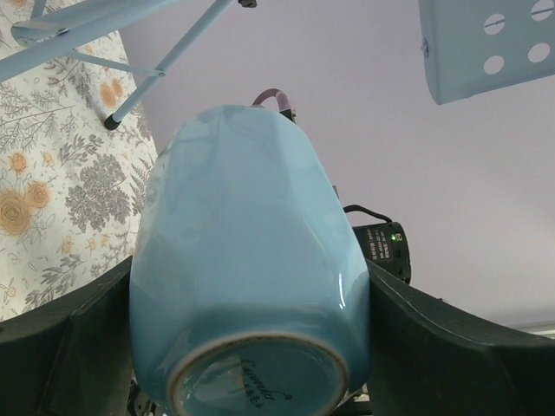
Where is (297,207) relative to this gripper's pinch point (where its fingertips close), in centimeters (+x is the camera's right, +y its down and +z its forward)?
(1.6, -2.0, -4.0)

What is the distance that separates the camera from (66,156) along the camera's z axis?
0.447 metres

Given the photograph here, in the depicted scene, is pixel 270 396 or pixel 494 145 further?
pixel 494 145

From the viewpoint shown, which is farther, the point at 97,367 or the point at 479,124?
the point at 479,124

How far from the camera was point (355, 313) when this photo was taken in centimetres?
9.5

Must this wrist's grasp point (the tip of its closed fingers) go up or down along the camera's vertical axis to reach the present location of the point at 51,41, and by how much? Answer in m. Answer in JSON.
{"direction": "up", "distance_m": 0.145}

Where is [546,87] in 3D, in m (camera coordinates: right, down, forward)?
(0.471, -0.212, 0.676)

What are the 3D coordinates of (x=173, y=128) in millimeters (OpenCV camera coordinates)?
(-213, -161, 749)

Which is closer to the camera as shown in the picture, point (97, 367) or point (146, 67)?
point (97, 367)

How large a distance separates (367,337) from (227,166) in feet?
0.212

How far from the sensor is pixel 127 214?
1.826 feet

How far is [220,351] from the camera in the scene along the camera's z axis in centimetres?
8.4

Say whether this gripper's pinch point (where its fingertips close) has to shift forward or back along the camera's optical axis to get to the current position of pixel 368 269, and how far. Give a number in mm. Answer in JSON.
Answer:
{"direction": "back", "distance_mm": 26}

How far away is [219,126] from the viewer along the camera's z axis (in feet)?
0.459

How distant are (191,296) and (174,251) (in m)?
0.015

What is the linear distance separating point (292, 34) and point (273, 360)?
26.80 inches

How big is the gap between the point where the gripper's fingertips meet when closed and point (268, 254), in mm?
55

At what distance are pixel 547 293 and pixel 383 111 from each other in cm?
53.5

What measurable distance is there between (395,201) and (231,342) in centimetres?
73.3

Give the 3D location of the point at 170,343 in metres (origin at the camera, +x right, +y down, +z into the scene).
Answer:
(-0.025, 0.031, 0.085)

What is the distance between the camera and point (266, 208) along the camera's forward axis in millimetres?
105

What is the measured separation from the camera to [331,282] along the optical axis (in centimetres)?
9.3

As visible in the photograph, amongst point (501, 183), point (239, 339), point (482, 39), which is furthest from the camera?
point (501, 183)

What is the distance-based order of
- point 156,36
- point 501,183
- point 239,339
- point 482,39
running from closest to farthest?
1. point 239,339
2. point 482,39
3. point 156,36
4. point 501,183

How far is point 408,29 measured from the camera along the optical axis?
65.7 centimetres

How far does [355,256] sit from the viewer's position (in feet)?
0.358

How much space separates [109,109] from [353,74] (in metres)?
0.427
